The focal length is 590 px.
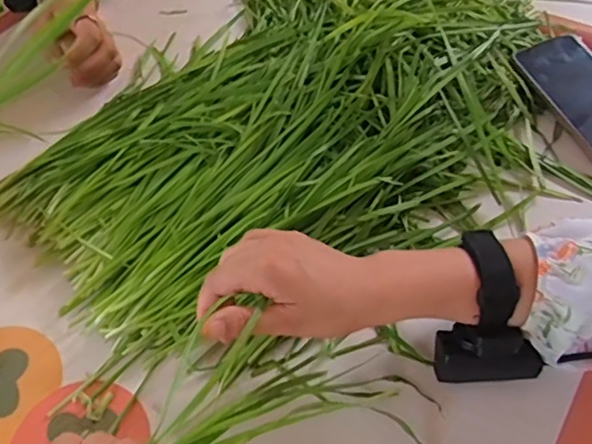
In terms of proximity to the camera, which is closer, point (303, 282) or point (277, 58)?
point (303, 282)

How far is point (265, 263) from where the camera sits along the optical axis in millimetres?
364

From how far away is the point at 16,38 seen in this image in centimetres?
44.6

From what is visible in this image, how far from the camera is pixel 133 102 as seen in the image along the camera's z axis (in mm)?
619

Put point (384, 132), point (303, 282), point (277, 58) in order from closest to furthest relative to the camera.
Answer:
point (303, 282) < point (384, 132) < point (277, 58)

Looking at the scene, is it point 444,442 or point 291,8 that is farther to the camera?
point 291,8

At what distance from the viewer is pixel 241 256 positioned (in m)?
0.38

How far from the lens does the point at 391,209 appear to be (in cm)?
49.2

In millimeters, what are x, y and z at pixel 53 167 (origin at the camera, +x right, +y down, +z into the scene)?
(-227, -52, 571)

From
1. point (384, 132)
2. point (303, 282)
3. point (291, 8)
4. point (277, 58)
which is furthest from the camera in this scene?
point (291, 8)

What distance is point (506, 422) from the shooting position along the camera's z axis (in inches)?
16.15

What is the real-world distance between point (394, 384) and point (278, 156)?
227mm

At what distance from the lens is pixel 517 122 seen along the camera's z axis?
564 mm

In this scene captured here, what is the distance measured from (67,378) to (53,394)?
0.049 feet

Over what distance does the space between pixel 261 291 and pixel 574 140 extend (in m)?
0.36

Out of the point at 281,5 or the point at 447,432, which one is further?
the point at 281,5

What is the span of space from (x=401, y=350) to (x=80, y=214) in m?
0.30

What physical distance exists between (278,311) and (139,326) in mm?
140

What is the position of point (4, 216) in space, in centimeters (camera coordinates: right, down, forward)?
(-26.8, -0.6, 56.1)

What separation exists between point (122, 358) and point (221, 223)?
0.427ft

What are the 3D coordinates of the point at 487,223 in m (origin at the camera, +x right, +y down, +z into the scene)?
(0.164, 0.001, 0.497)

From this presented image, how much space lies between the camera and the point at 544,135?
563mm

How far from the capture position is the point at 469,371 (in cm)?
40.6
